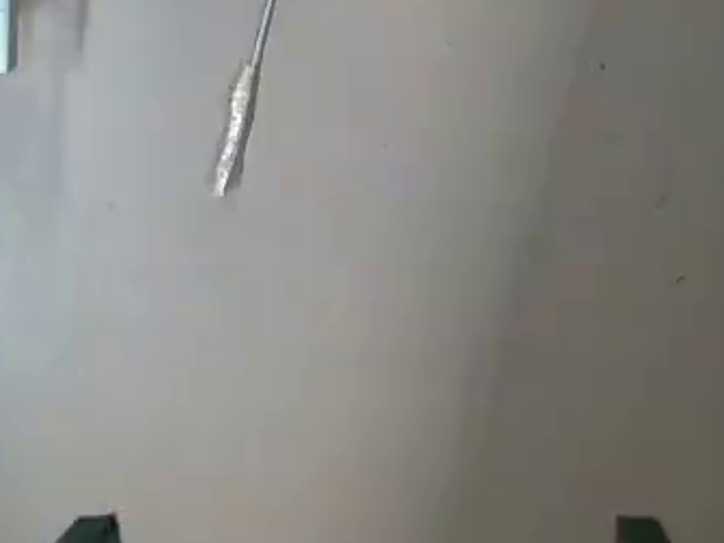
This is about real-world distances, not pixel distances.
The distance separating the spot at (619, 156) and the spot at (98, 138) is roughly 14.2 inches.
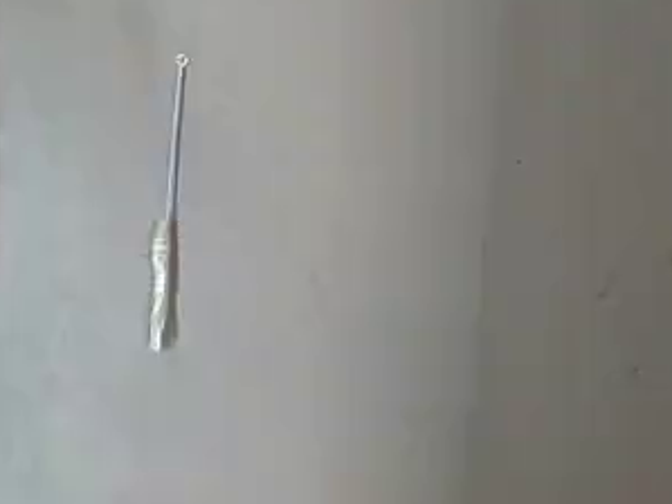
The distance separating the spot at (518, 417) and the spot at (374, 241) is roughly 6.0 inches.
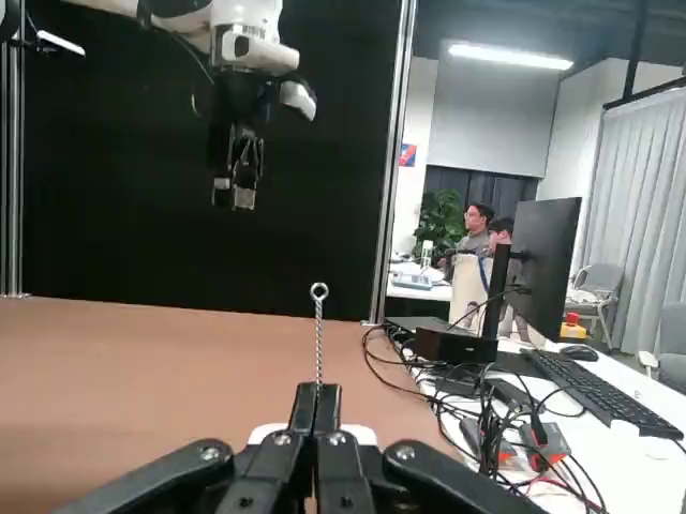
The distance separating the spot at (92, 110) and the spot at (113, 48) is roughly 7.6 inches.
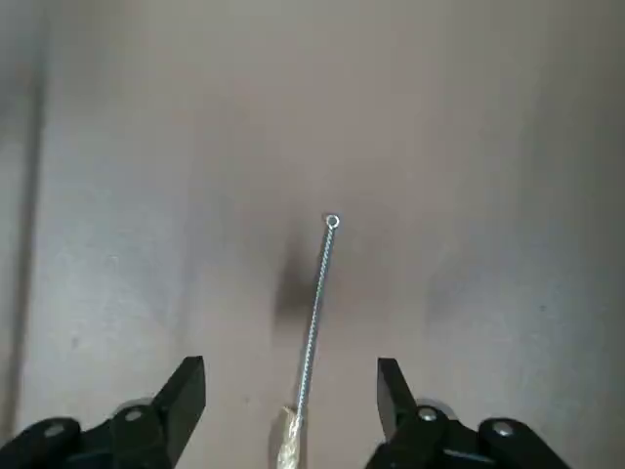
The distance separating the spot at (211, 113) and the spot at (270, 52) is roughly 1.6 inches.
